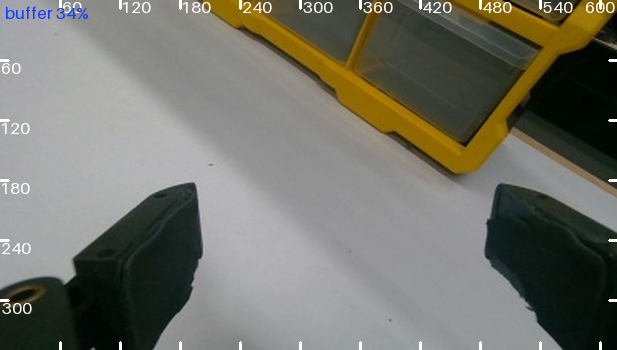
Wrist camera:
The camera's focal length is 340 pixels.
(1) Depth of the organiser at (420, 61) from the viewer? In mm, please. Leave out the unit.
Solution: 254
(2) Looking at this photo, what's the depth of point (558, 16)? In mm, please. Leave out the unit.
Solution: 196
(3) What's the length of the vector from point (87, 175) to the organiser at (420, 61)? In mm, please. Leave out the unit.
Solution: 229
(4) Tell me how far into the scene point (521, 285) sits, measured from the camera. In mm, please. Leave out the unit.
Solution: 81
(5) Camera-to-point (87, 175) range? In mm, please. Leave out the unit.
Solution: 164
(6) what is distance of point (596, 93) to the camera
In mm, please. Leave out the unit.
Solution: 1219
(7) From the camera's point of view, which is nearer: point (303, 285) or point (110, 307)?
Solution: point (110, 307)
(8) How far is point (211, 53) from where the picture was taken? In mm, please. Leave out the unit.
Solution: 292
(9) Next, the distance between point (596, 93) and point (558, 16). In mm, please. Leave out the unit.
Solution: 1389
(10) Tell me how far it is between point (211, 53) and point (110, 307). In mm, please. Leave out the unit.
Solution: 269
